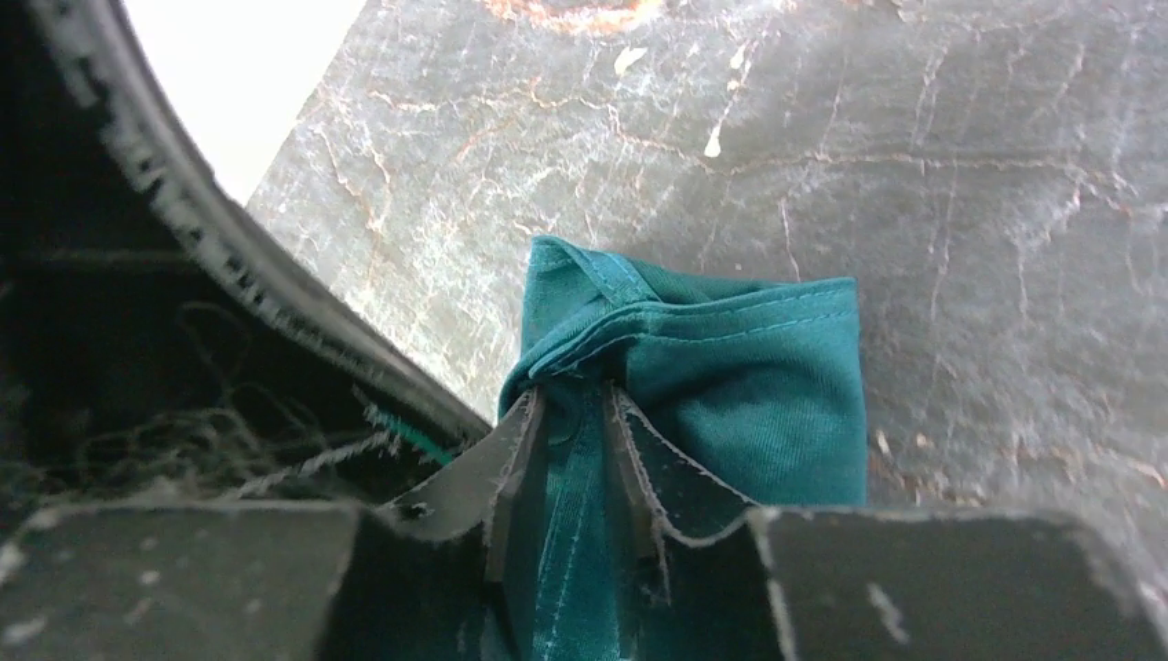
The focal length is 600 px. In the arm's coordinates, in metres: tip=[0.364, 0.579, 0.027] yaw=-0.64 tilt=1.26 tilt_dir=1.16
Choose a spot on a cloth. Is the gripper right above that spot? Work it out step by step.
Cloth: at (727, 351)
Spot straight below the gripper: (574, 399)
Offset right in the image ≈ 0.043 m
Offset up in the image ≈ 0.004 m
Image right, in the arm's axes = (cos(yaw), sin(yaw)) = (cos(-0.64), sin(-0.64)) = (0.802, -0.597)
Image up, in the arm's axes = (-sin(yaw), cos(yaw)) = (0.597, 0.802)
Move = offset right * image right + offset up * image up = 0.043 * (0.802, -0.597) + 0.004 * (0.597, 0.802) = (0.037, -0.022) m
New position = tip + move = (0.364, 0.579) + (0.037, -0.022) = (0.401, 0.557) m
Distance to move = sqrt(0.037^2 + (-0.022)^2) = 0.043 m
Lined up (within 0.02 m)? 0.043 >= 0.02, so no
